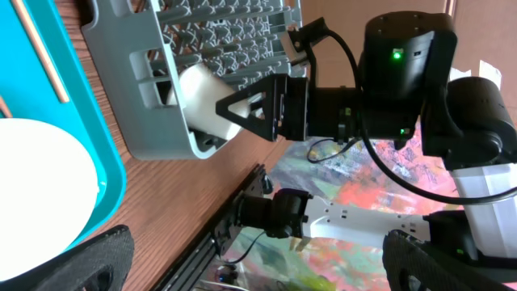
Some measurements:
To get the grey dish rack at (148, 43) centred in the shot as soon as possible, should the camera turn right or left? Left
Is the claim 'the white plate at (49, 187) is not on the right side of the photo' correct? Yes
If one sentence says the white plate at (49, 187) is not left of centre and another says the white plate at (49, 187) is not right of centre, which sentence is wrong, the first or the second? The first
